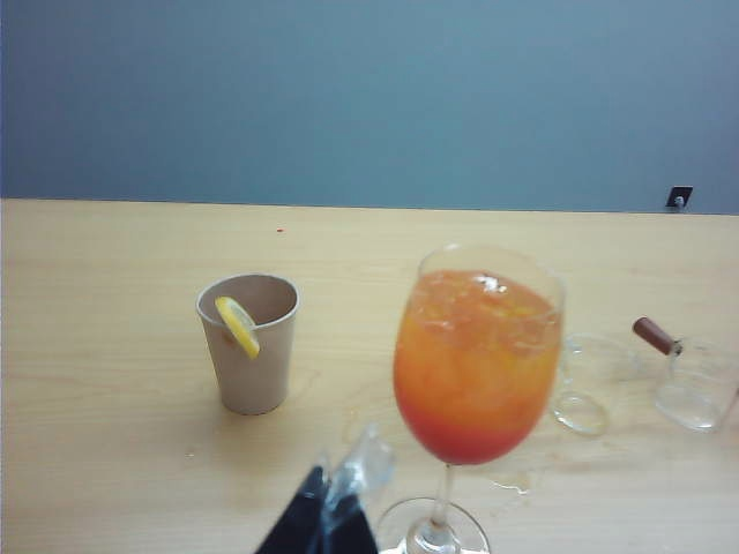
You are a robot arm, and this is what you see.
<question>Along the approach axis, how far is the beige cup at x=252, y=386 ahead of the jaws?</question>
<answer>Roughly 24.1cm.</answer>
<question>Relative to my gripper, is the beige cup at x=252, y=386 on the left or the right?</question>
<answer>Left, as far as I can tell.</answer>
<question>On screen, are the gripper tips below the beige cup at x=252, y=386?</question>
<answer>Yes.</answer>
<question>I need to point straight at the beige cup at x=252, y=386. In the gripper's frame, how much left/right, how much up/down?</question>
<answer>Move the gripper 8.9cm to the left and 18.3cm down.</answer>
